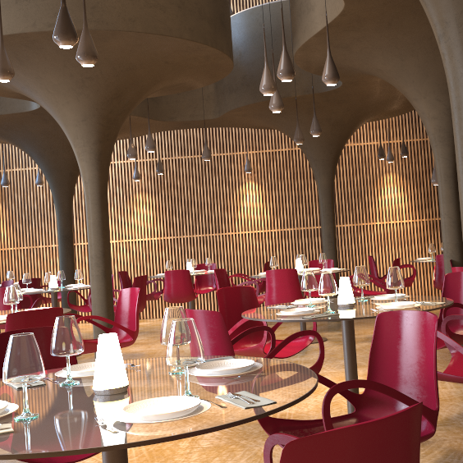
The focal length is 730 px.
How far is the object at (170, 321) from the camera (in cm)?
329.1
